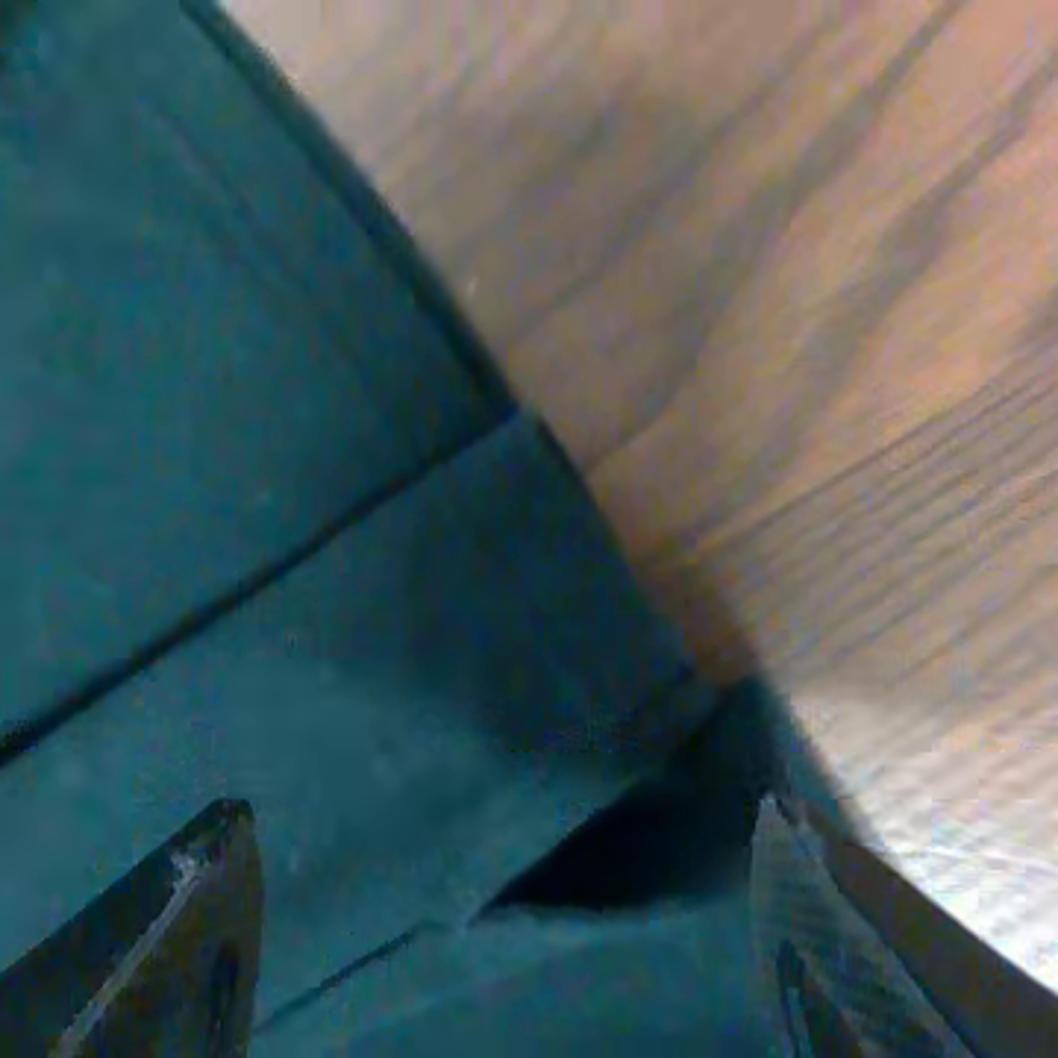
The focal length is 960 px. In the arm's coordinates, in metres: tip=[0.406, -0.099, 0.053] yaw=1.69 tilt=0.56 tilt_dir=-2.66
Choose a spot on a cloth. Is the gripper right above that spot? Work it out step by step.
Cloth: pixel (95, 530)
Spot straight below the gripper: (579, 777)
Gap right in the picture: about -0.088 m
Gap up in the picture: about 0.041 m
Picture right, in the arm's axes = (cos(yaw), sin(yaw)) = (cos(1.69), sin(1.69)) = (-0.119, 0.993)
Picture up, in the arm's axes = (-sin(yaw), cos(yaw)) = (-0.993, -0.119)
Move = gap right * picture right + gap up * picture up = -0.088 * (-0.119, 0.993) + 0.041 * (-0.993, -0.119) = (-0.030, -0.092) m
Goal = tip + move = (0.406, -0.099) + (-0.030, -0.092) = (0.376, -0.191) m
Distance to move = sqrt((-0.030)^2 + (-0.092)^2) = 0.097 m
Lined up (within 0.02 m)? 0.097 >= 0.02, so no
